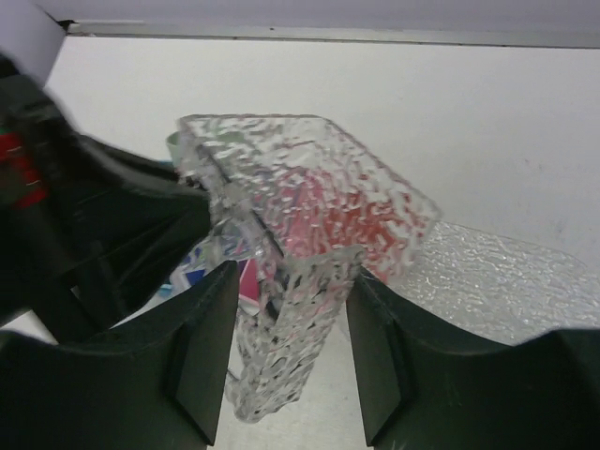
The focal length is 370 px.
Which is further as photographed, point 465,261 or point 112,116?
point 112,116

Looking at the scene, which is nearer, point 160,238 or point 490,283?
point 160,238

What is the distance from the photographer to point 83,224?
113mm

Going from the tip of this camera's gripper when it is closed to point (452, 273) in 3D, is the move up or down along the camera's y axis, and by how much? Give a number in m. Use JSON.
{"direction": "down", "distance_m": 0.040}

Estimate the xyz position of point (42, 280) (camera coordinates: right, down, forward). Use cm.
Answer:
(-7.3, 1.6, 10.4)

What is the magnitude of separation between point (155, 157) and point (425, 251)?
1.418 ft

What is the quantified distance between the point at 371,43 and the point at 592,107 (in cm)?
30.0

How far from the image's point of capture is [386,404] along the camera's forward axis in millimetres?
84

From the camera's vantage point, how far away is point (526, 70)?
1.577ft

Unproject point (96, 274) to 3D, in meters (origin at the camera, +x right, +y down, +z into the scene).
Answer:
(-0.068, 0.017, 0.123)

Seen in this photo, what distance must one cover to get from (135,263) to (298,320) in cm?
7.1

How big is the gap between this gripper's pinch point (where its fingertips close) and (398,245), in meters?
0.055

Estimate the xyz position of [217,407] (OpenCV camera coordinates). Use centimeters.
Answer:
(-2.5, 5.6, 11.2)

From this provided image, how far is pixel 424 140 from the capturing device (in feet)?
1.603

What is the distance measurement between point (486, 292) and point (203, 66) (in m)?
0.545

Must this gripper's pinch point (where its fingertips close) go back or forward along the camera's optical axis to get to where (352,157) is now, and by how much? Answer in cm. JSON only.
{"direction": "forward", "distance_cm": 3.6}

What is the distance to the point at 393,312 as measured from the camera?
0.091 meters

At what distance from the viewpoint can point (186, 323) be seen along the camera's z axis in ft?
0.271

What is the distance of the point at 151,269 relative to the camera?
0.528 ft

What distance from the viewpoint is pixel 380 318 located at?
0.090 metres

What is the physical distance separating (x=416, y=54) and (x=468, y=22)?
3.25 inches

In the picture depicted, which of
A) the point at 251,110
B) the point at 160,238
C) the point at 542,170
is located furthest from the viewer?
the point at 251,110

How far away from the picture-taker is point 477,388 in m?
0.049

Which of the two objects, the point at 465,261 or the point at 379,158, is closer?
the point at 465,261

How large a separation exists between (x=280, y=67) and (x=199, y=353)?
56.0 cm

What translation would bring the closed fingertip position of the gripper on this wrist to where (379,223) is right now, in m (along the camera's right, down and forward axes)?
(0.042, -0.019, 0.028)

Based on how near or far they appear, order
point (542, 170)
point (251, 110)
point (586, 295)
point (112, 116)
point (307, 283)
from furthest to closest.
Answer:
point (112, 116) > point (251, 110) > point (542, 170) > point (586, 295) > point (307, 283)
